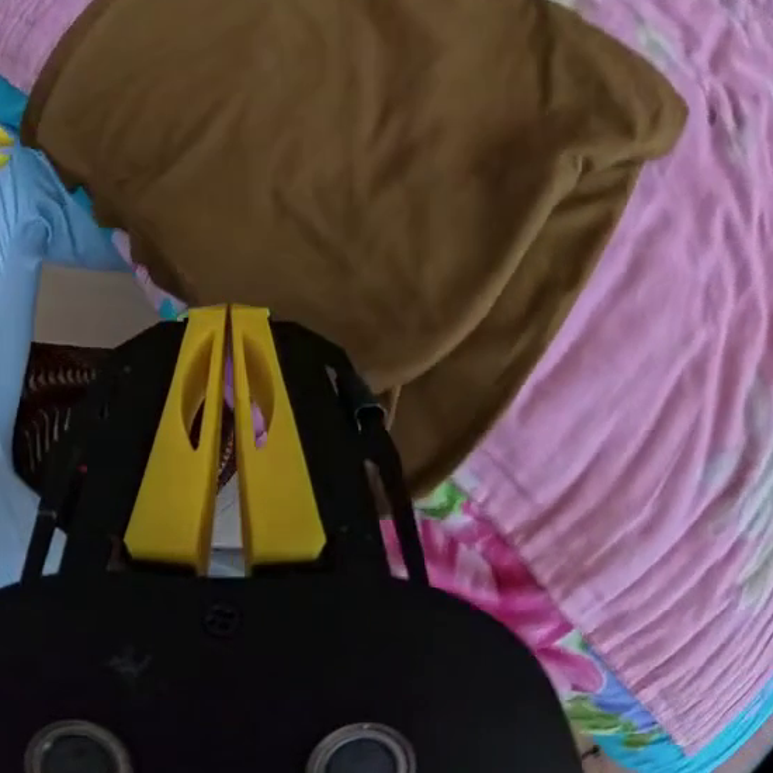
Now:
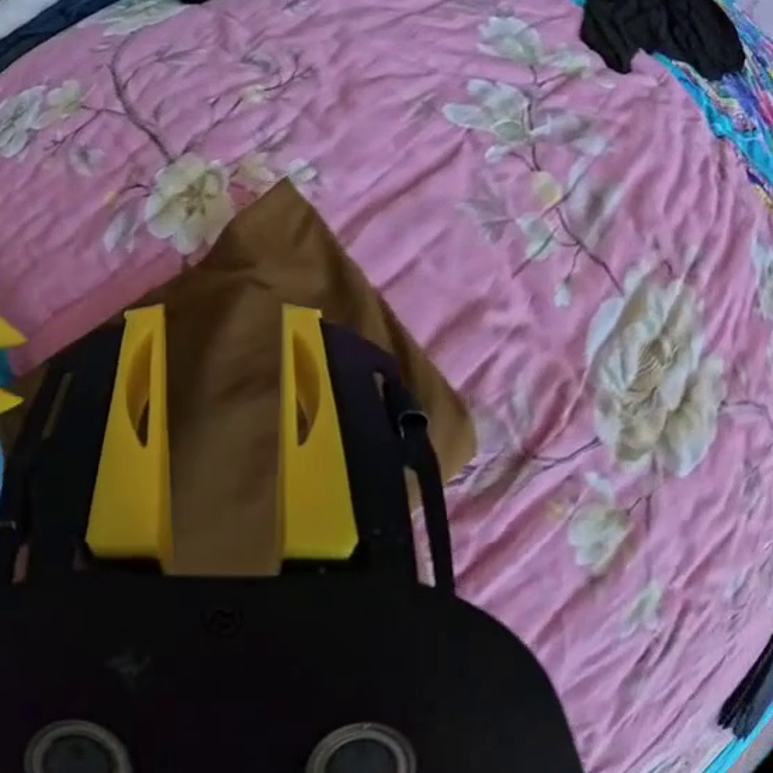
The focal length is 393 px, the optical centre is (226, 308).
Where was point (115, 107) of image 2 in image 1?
out of view
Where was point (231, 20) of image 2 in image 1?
out of view
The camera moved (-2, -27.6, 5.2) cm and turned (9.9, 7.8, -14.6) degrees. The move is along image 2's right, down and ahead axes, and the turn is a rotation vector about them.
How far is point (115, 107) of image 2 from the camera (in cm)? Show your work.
Same point in image 1: out of view, so can't triangulate
Depth by eye ≈ 36.2 cm
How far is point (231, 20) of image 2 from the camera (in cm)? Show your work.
Same point in image 1: out of view, so can't triangulate
Depth by eye ≈ 38.8 cm
